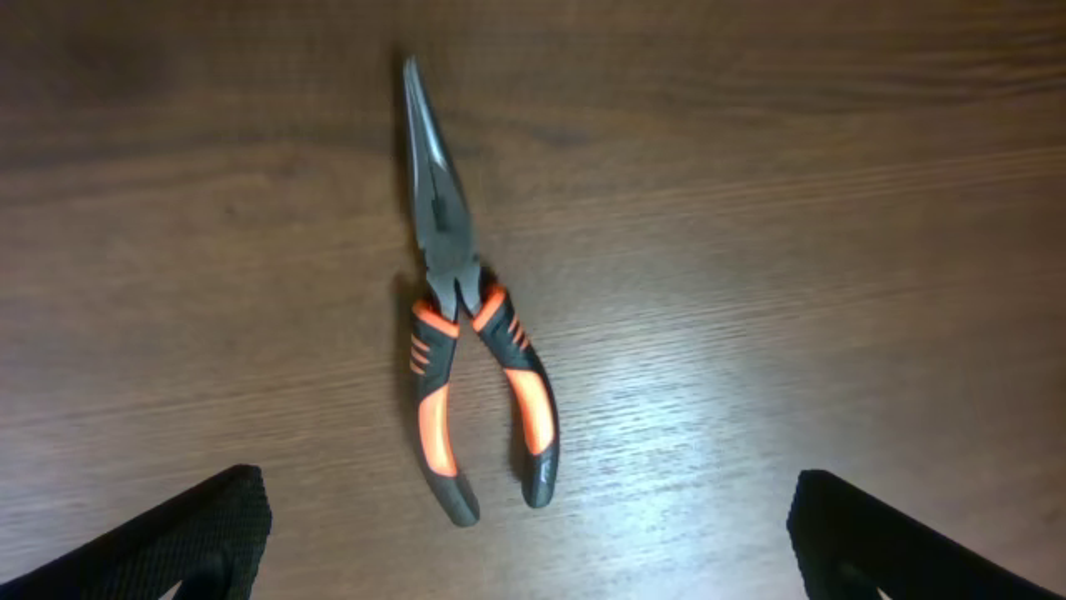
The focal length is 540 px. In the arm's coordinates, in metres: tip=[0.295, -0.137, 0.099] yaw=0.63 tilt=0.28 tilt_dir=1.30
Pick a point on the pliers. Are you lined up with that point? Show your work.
Pliers: at (460, 280)
Where the gripper would land: (469, 332)
Error right in the picture ≈ -0.003 m
Error up in the picture ≈ 0.017 m
Picture right, in the arm's axes = (cos(yaw), sin(yaw)) = (cos(0.63), sin(0.63)) = (0.808, 0.589)
Picture up, in the arm's axes = (-sin(yaw), cos(yaw)) = (-0.589, 0.808)
Move = error right × picture right + error up × picture up = -0.003 × (0.808, 0.589) + 0.017 × (-0.589, 0.808) = (-0.012, 0.012) m
Goal = tip + move = (0.295, -0.137) + (-0.012, 0.012) = (0.283, -0.125) m
Distance to move = √((-0.012)² + 0.012²) = 0.017 m
Lined up (within 0.02 m)? 0.017 < 0.02, so yes
